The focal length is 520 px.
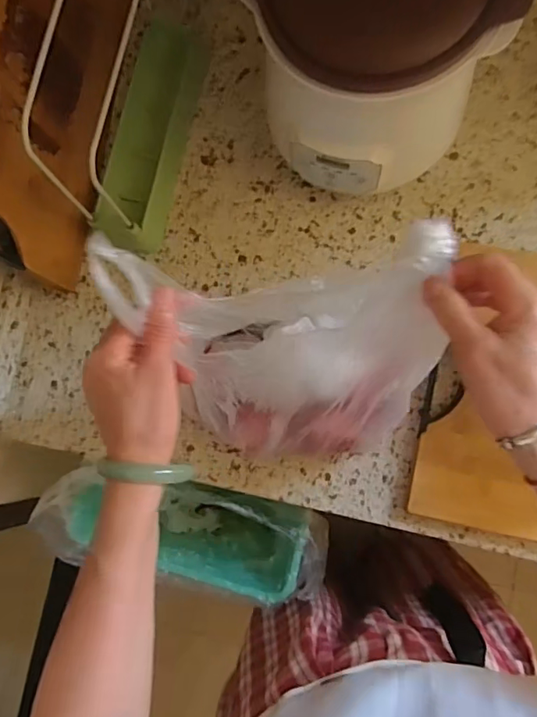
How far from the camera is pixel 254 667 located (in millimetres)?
525

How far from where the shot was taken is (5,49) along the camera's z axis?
1.621ft

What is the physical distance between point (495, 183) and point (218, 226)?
316mm

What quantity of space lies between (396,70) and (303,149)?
11.8 cm

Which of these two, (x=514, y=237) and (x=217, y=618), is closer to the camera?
(x=514, y=237)

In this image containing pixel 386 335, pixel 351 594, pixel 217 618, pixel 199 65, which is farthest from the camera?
pixel 217 618

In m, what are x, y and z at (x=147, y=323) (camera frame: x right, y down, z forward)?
(-0.082, -0.023, 0.357)

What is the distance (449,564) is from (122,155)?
2.324ft

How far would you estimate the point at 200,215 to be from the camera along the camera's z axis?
634mm

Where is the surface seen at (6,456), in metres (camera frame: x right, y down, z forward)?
(-0.354, 0.134, 0.696)

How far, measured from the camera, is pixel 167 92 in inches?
25.00

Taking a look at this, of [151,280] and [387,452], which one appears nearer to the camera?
[151,280]

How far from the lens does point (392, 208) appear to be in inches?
24.00

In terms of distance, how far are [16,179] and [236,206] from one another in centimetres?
23.8

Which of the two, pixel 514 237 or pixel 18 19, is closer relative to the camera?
pixel 18 19

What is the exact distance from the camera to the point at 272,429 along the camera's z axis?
19.70 inches

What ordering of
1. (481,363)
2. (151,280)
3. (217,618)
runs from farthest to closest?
(217,618) > (151,280) > (481,363)

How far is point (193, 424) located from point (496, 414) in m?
0.351

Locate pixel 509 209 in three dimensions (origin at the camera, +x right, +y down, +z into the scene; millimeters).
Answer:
(267, -163, 595)

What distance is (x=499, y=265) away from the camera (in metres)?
0.329

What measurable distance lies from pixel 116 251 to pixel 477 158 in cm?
46.1

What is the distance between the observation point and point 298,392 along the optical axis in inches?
18.27

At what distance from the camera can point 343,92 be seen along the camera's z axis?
445 mm
